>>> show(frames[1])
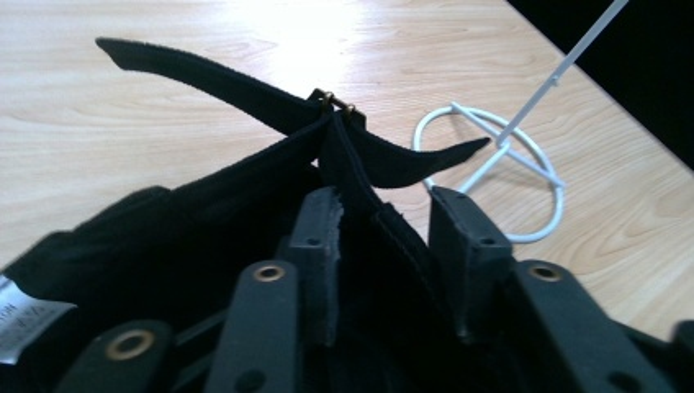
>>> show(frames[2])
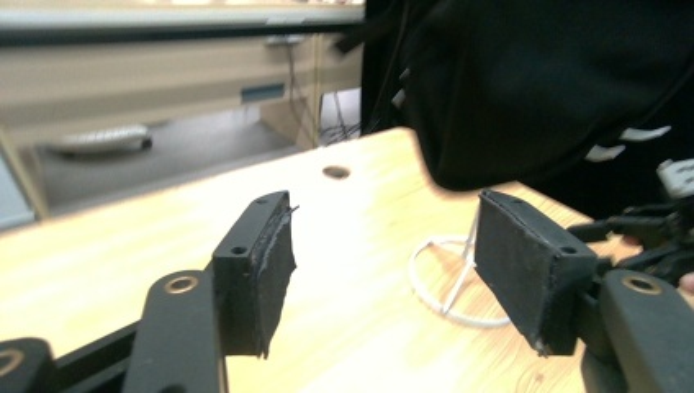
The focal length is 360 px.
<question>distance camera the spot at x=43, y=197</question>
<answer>51.3 inches.</answer>
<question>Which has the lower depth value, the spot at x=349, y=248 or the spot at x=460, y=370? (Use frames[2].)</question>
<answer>The spot at x=460, y=370.</answer>
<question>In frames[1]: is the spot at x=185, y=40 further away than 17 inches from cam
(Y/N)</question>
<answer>N.</answer>
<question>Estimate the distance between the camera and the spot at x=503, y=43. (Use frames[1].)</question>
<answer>17.2 inches.</answer>
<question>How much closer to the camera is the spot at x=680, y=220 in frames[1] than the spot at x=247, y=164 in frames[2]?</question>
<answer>57.3 inches.</answer>
